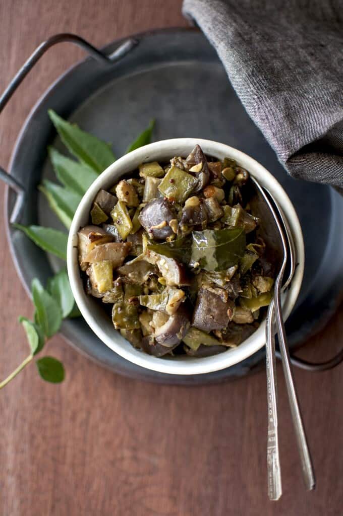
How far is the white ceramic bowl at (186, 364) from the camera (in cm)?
48.5
